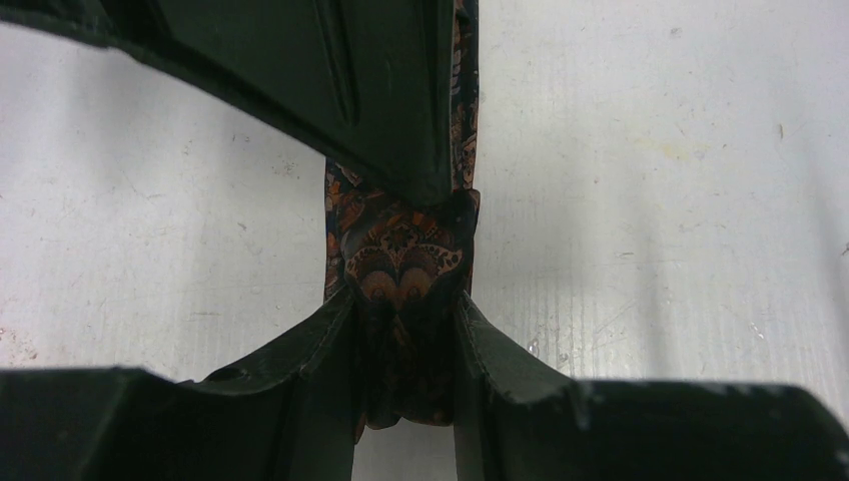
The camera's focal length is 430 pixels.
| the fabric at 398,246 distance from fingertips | 3 cm |
